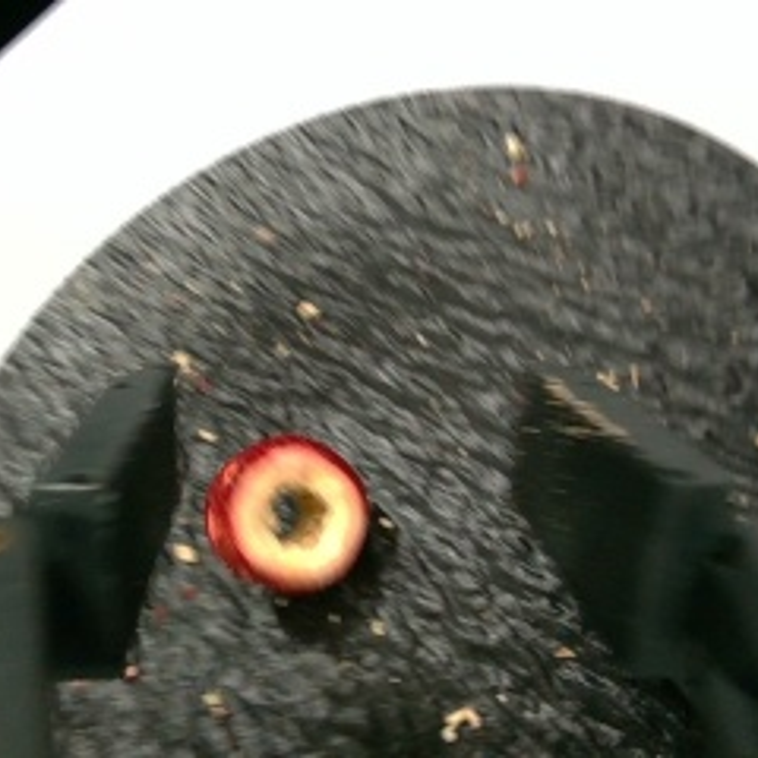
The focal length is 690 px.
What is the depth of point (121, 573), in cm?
7.4
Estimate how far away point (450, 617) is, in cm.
12.2
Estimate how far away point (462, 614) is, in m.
0.121
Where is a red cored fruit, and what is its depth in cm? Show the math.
Location: (288, 506)
Edge pixels: (232, 458), (346, 572)
Span in pixels = √((346 − 232)² + (572 − 458)²) = 161 px
Real span ≈ 3.0 cm
Distance = focal length × real span / span in pixels = 690 × 3.0 / 161 = 12.9 cm
